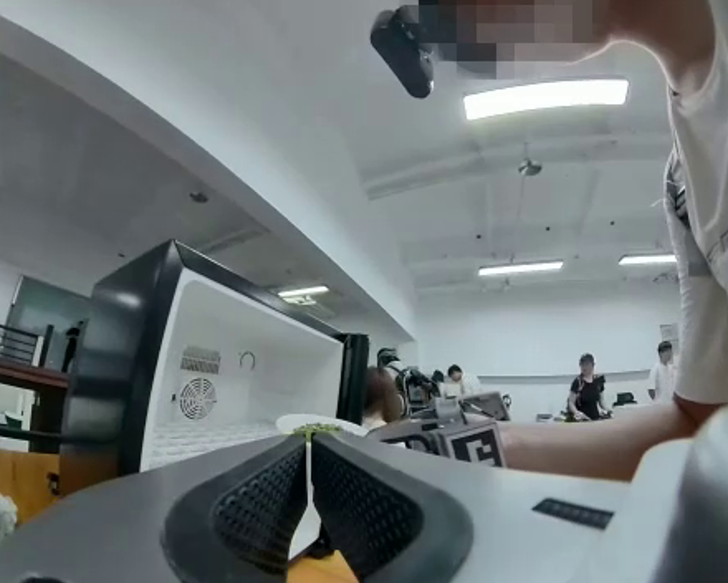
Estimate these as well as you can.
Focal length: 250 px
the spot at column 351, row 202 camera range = 2.621 m
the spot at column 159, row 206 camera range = 2.361 m
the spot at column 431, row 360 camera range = 4.663 m
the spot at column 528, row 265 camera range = 3.349 m
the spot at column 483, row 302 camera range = 4.709 m
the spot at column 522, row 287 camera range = 4.552 m
